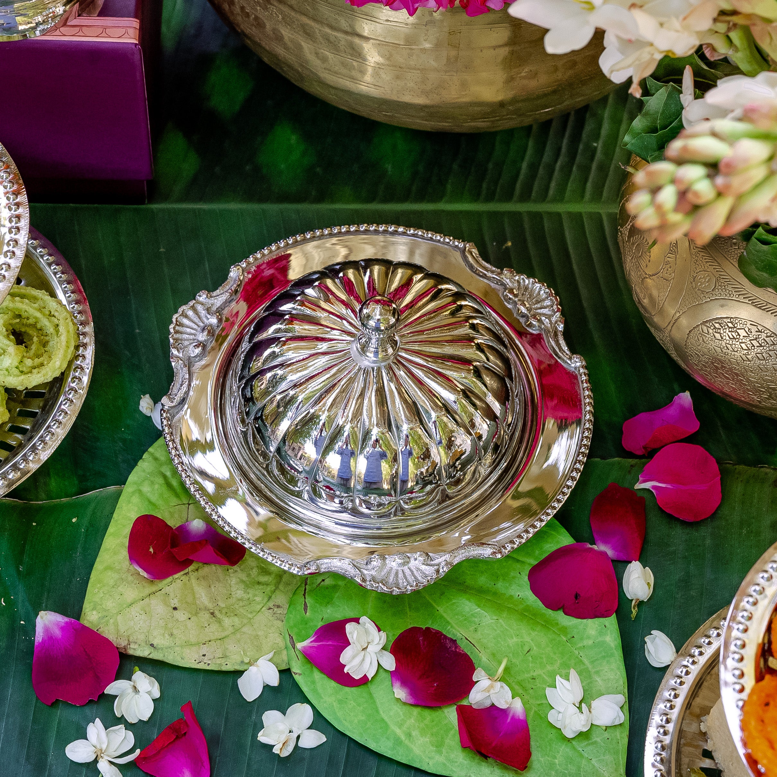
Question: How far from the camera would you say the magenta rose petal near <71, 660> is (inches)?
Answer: It's roughly 20.1 in from the lens.

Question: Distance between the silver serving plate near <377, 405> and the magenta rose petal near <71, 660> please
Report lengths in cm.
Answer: About 16.7 cm apart.

